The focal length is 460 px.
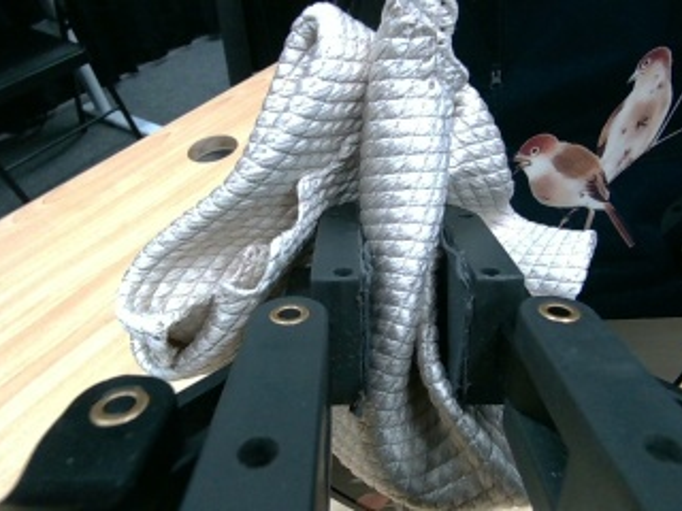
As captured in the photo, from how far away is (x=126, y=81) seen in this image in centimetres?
210.7

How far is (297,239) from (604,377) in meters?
0.064

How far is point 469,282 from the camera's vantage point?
0.081 m

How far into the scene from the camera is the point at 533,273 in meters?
0.103

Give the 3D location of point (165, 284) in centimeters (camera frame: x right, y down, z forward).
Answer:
(-4.0, 0.6, 10.7)

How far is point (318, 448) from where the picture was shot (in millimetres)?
51

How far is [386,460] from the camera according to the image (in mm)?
91

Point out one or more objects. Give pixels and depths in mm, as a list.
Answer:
- quilted cloth (382, 160): 93 mm

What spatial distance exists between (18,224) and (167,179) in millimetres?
127

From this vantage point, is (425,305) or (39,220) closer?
(425,305)

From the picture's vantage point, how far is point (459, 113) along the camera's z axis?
10.3 cm

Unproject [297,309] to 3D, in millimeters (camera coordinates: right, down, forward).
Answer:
(-7, 9, 75)

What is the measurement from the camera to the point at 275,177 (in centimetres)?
9.8

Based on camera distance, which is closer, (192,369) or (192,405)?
(192,405)

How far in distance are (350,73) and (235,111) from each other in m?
0.448

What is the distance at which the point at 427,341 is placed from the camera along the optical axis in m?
0.090

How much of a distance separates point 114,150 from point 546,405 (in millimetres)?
1887

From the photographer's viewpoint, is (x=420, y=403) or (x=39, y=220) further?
(x=39, y=220)
